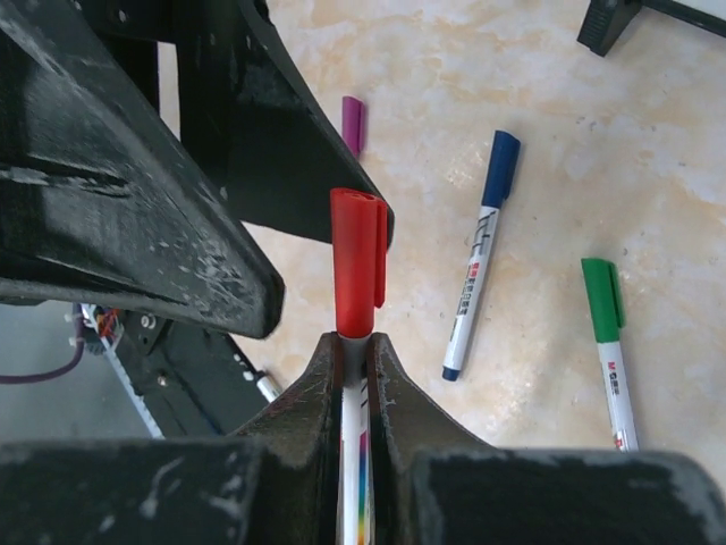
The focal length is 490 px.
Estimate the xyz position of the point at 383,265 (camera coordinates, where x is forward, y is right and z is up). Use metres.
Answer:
(0.135, 0.006, 0.002)

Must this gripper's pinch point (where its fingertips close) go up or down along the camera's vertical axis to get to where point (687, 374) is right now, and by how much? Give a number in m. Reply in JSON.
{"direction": "down", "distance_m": 0.025}

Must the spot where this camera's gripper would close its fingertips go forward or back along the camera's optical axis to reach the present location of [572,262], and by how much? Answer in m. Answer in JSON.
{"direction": "forward", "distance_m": 0.102}

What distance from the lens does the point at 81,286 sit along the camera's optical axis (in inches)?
3.90

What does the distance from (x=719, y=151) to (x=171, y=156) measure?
23.7 centimetres

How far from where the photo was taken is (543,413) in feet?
0.835

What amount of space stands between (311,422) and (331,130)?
0.088 m

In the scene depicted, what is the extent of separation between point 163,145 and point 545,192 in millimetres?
219

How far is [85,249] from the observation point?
10.1 centimetres

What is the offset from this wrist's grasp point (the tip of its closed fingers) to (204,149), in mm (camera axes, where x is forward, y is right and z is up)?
(7, -49, 60)

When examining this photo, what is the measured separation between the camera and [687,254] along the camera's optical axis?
0.728 ft

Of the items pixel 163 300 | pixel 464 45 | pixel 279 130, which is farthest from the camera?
pixel 464 45

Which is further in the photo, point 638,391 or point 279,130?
point 638,391

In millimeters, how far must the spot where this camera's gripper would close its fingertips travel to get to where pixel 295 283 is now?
214

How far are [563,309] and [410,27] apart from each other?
200 millimetres

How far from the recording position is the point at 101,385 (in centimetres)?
49.2

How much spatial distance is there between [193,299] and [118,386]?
1.458 feet

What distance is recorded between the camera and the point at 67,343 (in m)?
0.533

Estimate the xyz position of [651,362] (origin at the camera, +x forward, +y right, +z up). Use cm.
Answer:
(22.8, 13.7, -4.3)

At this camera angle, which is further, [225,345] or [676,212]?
[225,345]

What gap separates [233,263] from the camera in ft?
0.285

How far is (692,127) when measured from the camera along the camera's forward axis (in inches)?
8.79

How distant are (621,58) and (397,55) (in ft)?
0.443

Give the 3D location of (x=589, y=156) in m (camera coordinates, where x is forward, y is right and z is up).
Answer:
(0.248, 0.116, 0.060)

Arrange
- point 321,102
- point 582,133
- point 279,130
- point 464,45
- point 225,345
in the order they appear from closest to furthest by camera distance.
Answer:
point 279,130 < point 582,133 < point 464,45 < point 321,102 < point 225,345

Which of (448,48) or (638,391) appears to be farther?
(448,48)

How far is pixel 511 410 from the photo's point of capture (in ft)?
0.868
